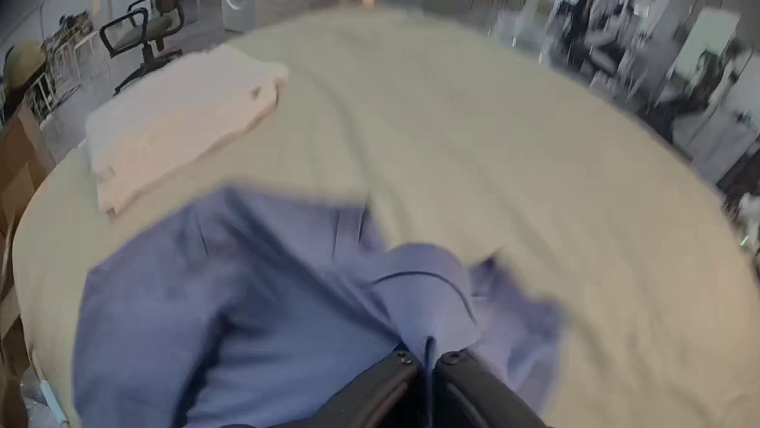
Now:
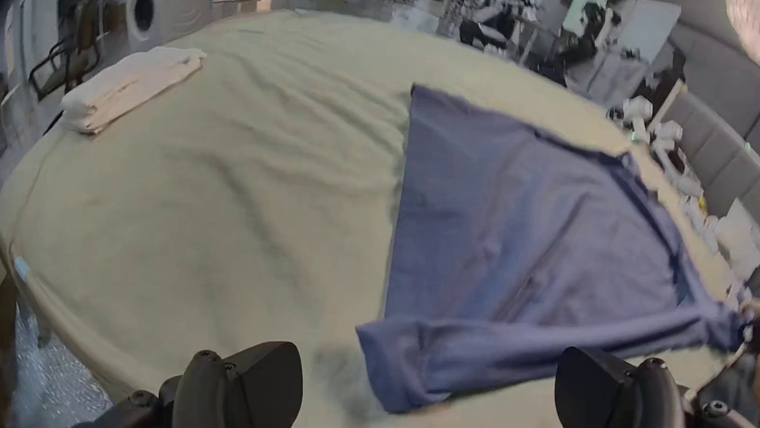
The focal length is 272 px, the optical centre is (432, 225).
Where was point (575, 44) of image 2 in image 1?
[688, 94]
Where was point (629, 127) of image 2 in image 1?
[741, 227]
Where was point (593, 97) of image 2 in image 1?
[694, 153]
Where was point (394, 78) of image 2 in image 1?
[556, 183]
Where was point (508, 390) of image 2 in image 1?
out of view
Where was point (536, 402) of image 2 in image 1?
out of view
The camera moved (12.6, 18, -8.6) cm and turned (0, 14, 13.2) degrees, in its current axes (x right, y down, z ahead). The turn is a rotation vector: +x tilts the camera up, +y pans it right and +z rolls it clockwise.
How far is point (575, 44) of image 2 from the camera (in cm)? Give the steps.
Same point in image 1: (688, 94)
Lens distortion: too large to triangulate
Depth by eye ≈ 212.4 cm
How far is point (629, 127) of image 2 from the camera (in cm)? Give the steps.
Same point in image 1: (741, 227)
Lens distortion: too large to triangulate
Depth by eye ≈ 94.2 cm
